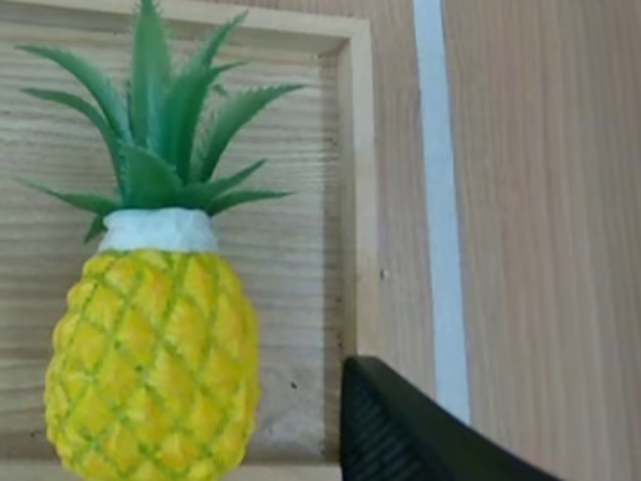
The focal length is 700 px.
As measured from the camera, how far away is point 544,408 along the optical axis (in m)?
0.27

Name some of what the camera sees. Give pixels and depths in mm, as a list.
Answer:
- pineapple [152, 361]: 167 mm

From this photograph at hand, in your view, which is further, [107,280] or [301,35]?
[301,35]

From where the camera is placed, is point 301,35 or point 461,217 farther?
point 461,217

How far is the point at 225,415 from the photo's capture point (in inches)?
6.87

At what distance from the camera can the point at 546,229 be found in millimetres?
283

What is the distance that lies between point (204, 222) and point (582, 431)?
0.17 meters

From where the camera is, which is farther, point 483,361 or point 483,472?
point 483,361

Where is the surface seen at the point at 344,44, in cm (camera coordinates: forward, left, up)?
(25.0, -0.8, 7.1)

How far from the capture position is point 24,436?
0.677 feet

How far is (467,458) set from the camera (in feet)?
0.27

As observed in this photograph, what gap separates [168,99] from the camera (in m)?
0.18

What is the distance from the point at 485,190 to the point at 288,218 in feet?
0.27

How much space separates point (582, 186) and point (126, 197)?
19.1 cm

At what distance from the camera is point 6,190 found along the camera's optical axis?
216 millimetres

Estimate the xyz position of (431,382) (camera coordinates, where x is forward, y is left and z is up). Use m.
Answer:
(0.258, -0.038, -0.050)

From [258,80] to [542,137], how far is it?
0.390 feet

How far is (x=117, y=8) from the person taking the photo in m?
0.22
